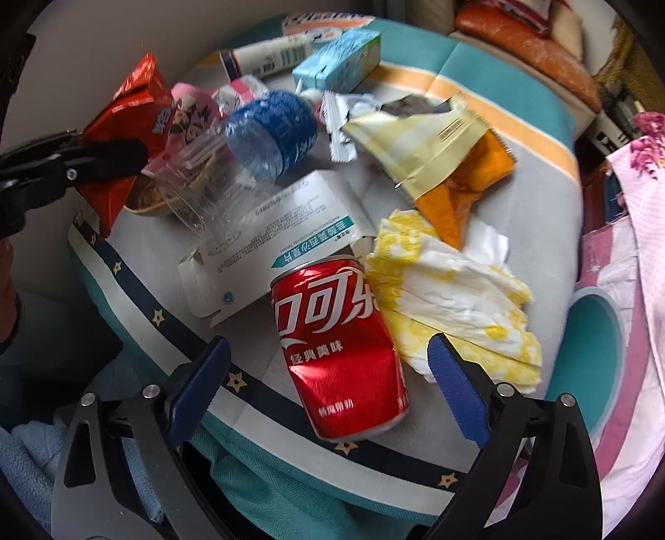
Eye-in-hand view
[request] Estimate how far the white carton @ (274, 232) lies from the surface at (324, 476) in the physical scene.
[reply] 175 millimeters.
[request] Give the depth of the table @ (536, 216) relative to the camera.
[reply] 168 millimeters.
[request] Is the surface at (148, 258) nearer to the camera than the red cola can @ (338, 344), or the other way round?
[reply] The red cola can @ (338, 344).
